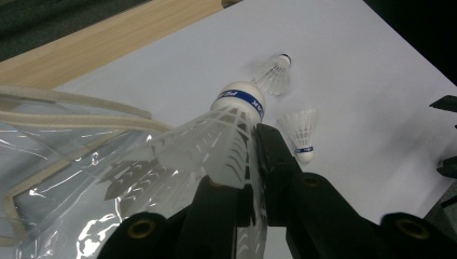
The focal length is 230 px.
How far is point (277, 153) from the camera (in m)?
0.084
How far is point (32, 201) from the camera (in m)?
0.300
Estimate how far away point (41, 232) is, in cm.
29.2
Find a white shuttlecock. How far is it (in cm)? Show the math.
Pixel: (272, 79)
Endpoints: (265, 90), (289, 57)
Size in the image = √((289 − 265)² + (90 − 57)²) = 41 px
Actual size ≈ 7.1 cm
Depth = focal length × actual size / size in the image = 230 × 7.1 / 41 = 39.8 cm
